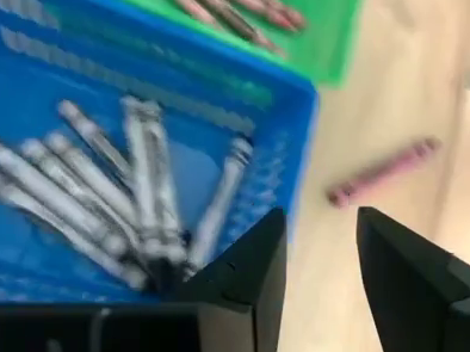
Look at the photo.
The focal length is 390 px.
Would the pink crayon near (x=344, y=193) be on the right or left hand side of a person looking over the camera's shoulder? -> right
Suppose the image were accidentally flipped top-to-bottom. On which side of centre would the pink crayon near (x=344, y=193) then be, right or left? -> right
